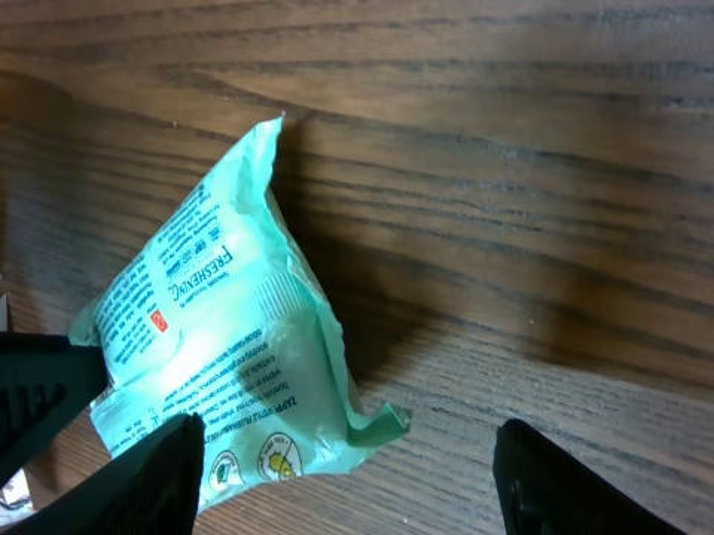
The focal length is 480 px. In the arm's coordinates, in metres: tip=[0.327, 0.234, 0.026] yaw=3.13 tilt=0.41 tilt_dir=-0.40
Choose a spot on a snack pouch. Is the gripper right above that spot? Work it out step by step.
Snack pouch: at (213, 324)
Going straight down, the gripper lands at: (374, 407)
Gap right in the picture ≈ -0.041 m
Gap up in the picture ≈ 0.014 m
Picture right, in the arm's axes = (cos(yaw), sin(yaw)) = (cos(3.13), sin(3.13)) = (-1.000, 0.012)
Picture up, in the arm's axes = (-sin(yaw), cos(yaw)) = (-0.012, -1.000)
Move = gap right × picture right + gap up × picture up = -0.041 × (-1.000, 0.012) + 0.014 × (-0.012, -1.000) = (0.041, -0.014) m
New position = tip + move = (0.327, 0.234) + (0.041, -0.014) = (0.368, 0.220) m
Distance to move = √(0.041² + (-0.014)²) = 0.043 m
Lined up (within 0.02 m)? 0.043 ≥ 0.02, so no
